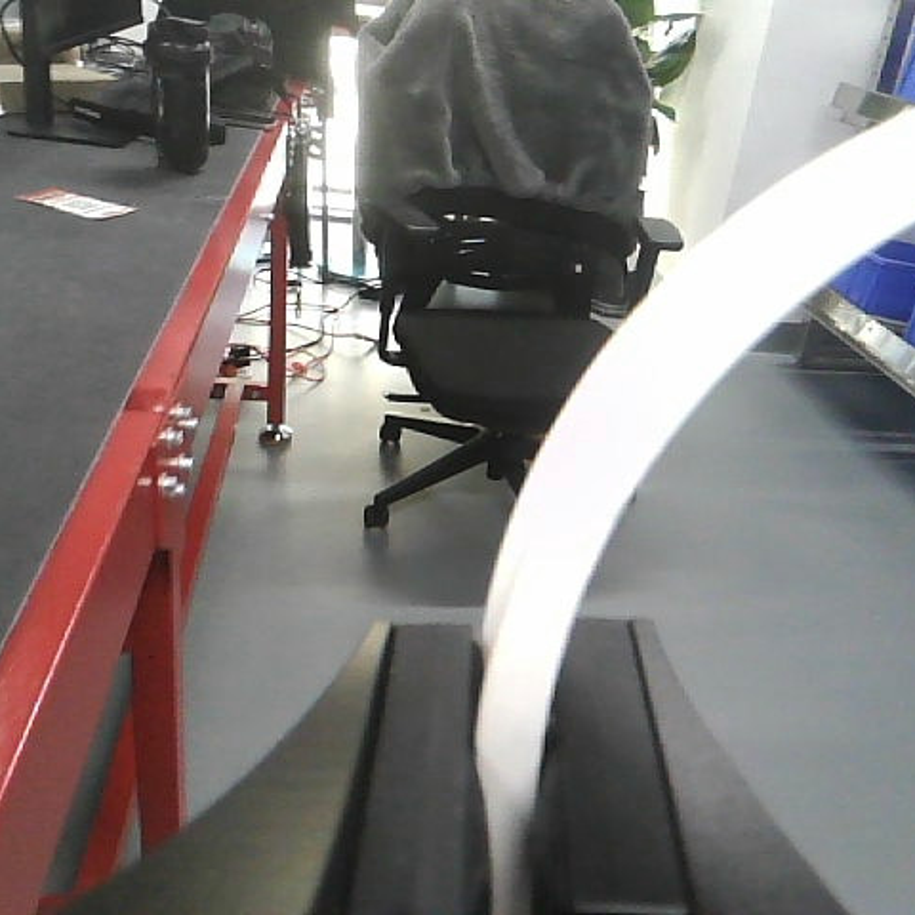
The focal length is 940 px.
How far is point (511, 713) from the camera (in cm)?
9.0
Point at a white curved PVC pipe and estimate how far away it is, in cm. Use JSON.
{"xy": [872, 185], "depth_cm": 8.5}
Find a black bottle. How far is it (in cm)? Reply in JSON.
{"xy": [174, 128], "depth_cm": 134.6}
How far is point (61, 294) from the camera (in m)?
0.903
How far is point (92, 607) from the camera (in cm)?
59.7
